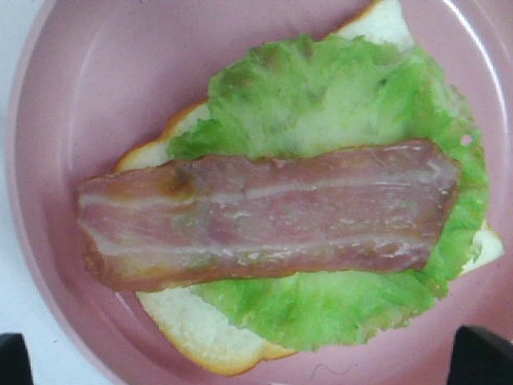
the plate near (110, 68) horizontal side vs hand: left
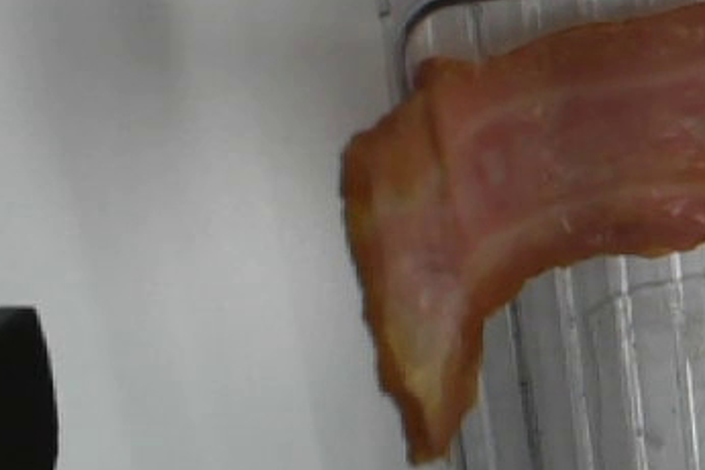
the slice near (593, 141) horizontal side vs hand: right
